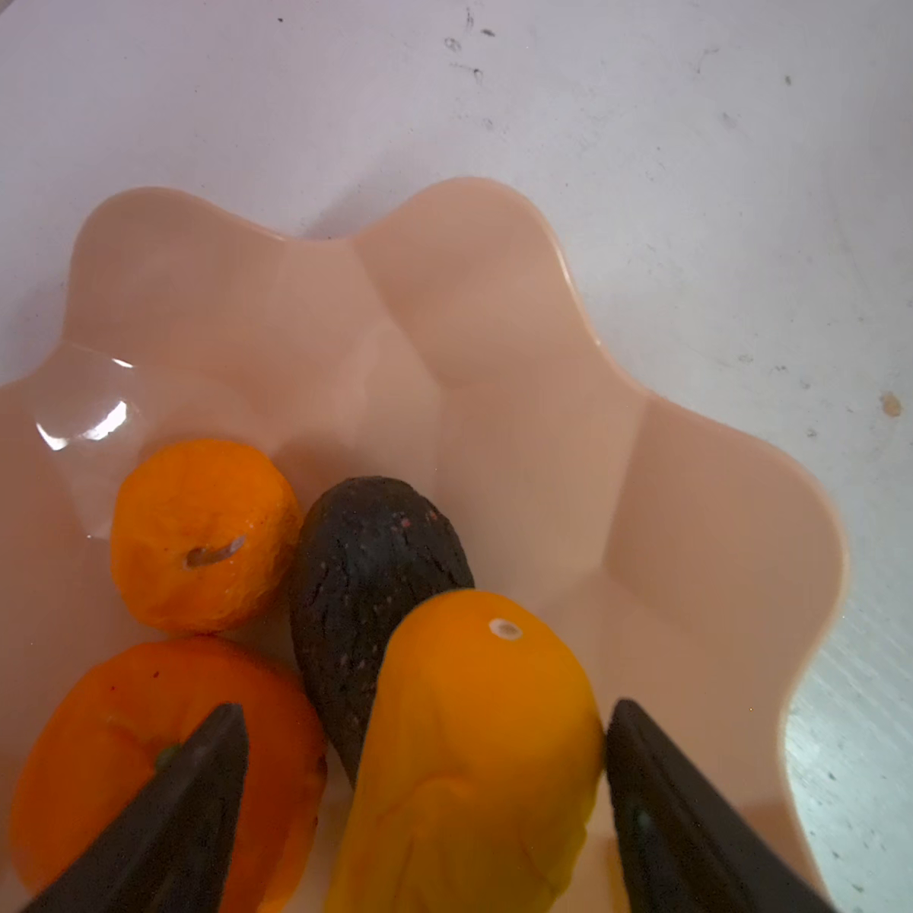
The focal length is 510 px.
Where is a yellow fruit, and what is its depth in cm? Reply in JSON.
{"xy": [472, 789], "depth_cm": 8.3}
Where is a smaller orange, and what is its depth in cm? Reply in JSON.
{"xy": [202, 538], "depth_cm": 13.7}
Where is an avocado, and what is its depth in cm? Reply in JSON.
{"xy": [369, 568], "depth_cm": 12.3}
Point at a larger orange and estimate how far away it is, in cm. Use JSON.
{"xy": [110, 751], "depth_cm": 11.0}
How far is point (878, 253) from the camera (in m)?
0.18
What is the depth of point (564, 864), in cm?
8.4
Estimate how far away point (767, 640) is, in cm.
12.0
